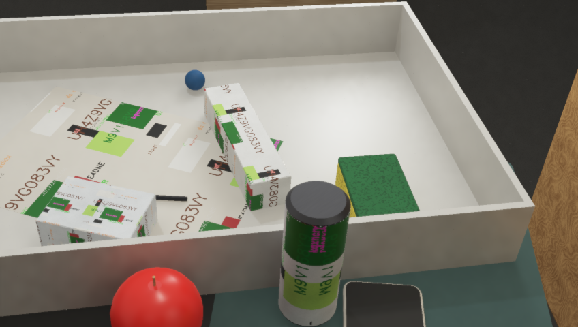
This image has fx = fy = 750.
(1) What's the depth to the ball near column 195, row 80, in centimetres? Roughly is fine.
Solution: In this image, the depth of the ball near column 195, row 80 is roughly 92 cm.
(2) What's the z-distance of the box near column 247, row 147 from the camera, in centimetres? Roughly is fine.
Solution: The box near column 247, row 147 lies at roughly 79 cm from the camera.
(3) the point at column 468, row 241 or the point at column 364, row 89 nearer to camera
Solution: Of the two, the point at column 468, row 241 and the point at column 364, row 89, the one nearest the camera is the point at column 468, row 241.
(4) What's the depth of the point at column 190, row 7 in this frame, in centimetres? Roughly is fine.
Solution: The range from the camera to the point at column 190, row 7 is 265 cm.
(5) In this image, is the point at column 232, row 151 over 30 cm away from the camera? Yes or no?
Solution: Yes
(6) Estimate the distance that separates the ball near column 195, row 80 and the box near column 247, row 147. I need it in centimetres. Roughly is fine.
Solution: The distance from the ball near column 195, row 80 to the box near column 247, row 147 is 17 cm.
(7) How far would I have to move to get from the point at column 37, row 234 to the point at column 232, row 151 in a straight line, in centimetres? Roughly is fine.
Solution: The straight-line distance between the point at column 37, row 234 and the point at column 232, row 151 is 21 cm.
